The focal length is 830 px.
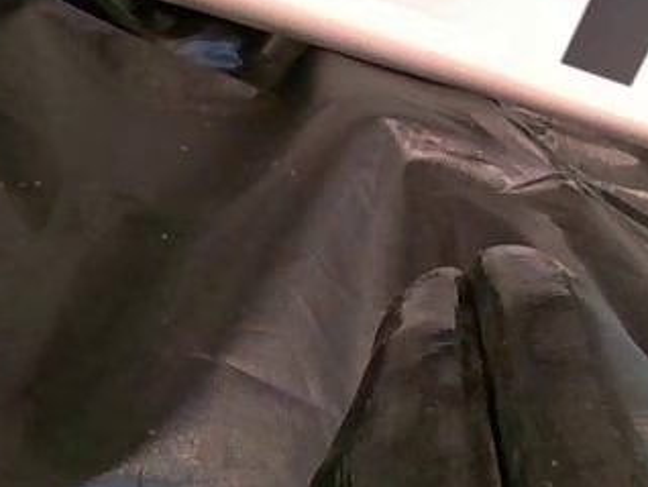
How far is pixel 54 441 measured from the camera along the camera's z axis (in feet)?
0.529

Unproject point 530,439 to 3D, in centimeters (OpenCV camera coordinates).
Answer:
(1.6, 1.5, 6.2)

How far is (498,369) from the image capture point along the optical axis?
0.227 ft

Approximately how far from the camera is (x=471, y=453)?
2.49 inches

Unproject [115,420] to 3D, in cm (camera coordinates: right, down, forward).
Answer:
(-4.0, 3.4, 16.9)

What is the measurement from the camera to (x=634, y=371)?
6.5 cm

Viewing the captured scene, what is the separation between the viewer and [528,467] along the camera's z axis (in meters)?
0.060

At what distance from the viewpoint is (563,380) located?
64 millimetres

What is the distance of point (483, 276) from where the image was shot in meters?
0.081

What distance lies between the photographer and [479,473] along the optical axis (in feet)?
0.203

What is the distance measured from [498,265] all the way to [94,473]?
0.103m

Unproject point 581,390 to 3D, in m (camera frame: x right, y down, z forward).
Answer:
(0.020, 0.011, 0.062)

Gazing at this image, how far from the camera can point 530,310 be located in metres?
0.072
